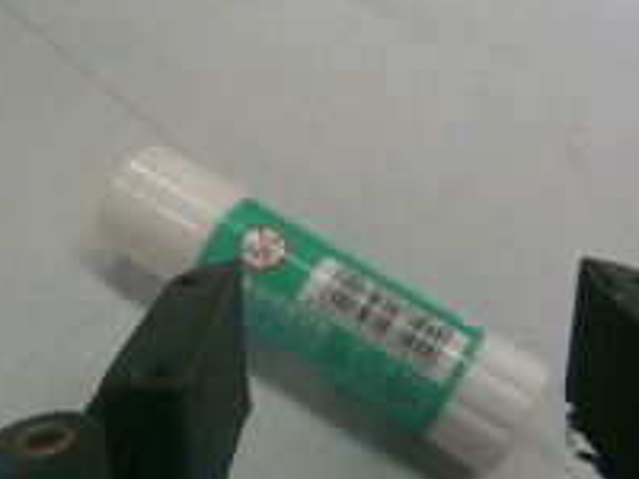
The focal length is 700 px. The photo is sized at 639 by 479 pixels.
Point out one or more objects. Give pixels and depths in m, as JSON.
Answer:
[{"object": "green-and-white glue stick", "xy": [324, 311], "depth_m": 0.135}]

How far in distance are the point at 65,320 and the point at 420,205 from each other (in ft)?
0.304

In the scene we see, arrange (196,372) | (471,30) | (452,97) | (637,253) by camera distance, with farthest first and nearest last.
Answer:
(471,30) > (452,97) > (637,253) > (196,372)

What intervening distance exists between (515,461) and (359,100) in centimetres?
11.5

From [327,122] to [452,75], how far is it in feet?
0.159

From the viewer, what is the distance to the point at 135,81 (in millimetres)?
204

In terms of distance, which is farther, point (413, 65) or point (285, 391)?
point (413, 65)

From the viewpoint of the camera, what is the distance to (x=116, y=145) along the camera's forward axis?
18.8 cm

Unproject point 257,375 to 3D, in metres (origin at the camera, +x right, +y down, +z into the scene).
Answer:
(-0.013, 0.030, 0.150)

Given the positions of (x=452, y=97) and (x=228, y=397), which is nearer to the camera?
(x=228, y=397)

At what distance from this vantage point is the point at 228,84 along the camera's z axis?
0.208 metres

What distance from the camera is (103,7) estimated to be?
22.3 cm

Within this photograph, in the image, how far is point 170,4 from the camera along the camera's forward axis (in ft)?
0.748

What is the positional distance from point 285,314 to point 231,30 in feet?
0.394

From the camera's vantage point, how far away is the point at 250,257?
14.0 cm

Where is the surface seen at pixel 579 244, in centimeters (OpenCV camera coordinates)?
(7.0, 0.1, 18.4)

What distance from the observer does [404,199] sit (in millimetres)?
187

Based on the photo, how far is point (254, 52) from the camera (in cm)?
21.8
